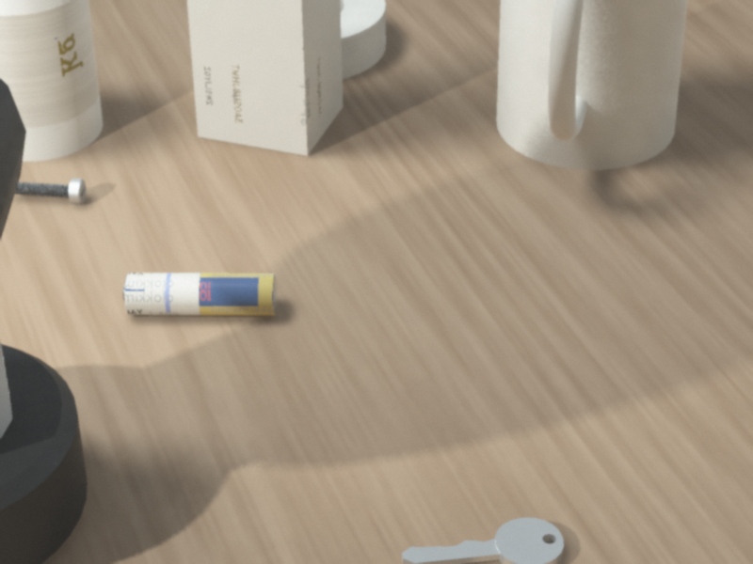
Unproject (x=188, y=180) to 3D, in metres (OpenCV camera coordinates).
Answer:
(-0.071, -0.039, 0.670)

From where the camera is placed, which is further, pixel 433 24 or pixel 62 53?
pixel 433 24

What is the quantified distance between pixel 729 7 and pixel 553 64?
0.204m

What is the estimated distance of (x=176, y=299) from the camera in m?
0.590

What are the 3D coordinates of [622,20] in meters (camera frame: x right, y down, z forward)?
(0.089, -0.095, 0.636)

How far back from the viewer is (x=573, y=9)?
0.601 metres

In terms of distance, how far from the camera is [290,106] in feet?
2.203

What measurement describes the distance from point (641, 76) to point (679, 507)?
19.6 centimetres

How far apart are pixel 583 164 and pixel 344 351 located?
0.469 ft

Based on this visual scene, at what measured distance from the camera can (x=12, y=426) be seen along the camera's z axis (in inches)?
19.61

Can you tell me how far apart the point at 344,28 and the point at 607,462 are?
264mm

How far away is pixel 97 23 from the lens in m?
0.776

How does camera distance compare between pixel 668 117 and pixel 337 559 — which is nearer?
pixel 337 559

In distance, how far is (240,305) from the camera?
59.0 cm

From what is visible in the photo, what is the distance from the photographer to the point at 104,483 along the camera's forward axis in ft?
1.739

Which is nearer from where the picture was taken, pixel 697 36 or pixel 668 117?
pixel 668 117

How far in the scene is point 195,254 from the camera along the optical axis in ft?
2.064
